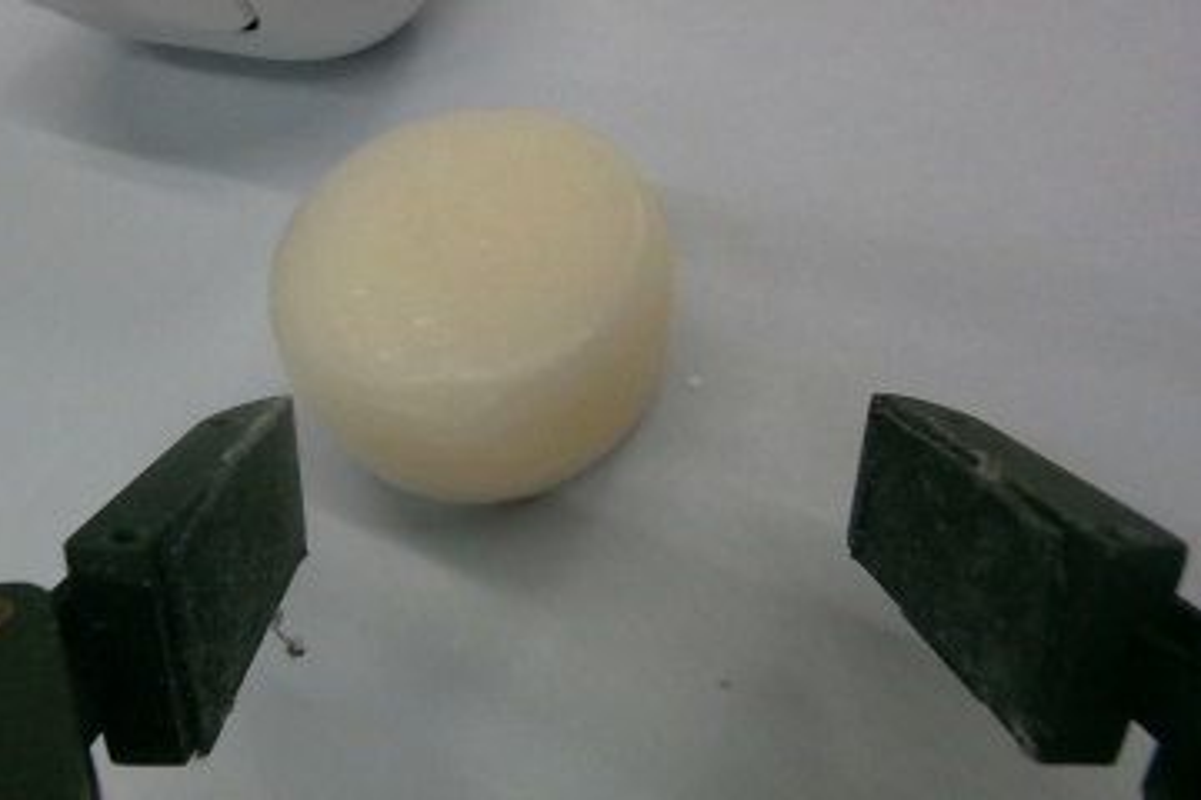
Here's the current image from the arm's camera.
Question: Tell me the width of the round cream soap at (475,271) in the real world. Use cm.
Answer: about 6.2 cm

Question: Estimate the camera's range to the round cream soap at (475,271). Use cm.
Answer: about 10.8 cm

